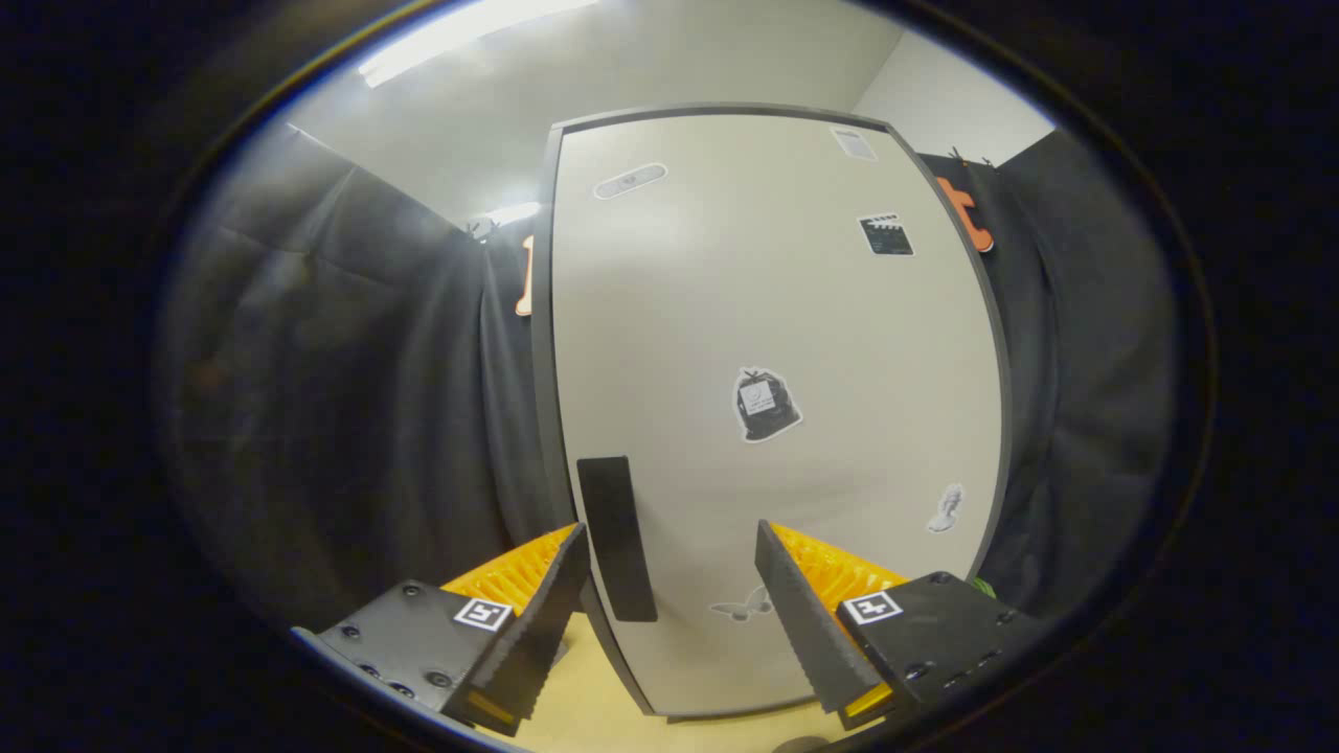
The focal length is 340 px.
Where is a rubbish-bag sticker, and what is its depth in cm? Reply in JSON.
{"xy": [765, 401], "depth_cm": 20.0}
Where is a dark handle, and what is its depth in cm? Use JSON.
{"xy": [602, 472], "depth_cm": 20.5}
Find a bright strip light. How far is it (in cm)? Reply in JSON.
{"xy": [504, 215], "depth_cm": 86.6}
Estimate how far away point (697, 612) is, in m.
0.196
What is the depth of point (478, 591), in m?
0.077
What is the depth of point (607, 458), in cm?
20.5
